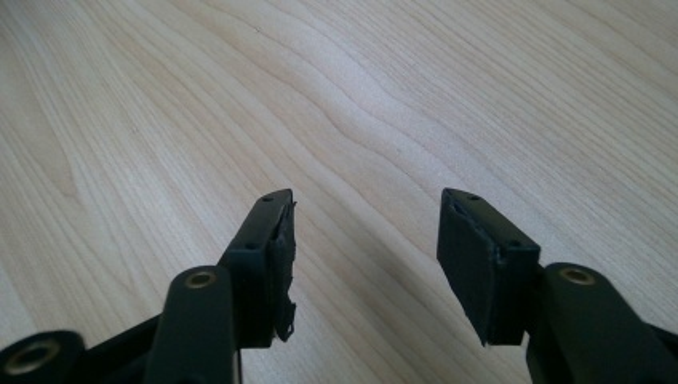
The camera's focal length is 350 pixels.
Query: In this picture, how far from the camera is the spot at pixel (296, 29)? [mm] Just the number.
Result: 166
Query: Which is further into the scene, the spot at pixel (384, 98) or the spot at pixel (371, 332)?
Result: spot at pixel (384, 98)
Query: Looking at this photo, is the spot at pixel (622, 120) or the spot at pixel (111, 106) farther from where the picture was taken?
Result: spot at pixel (111, 106)
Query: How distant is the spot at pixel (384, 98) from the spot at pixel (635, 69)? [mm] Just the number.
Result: 106
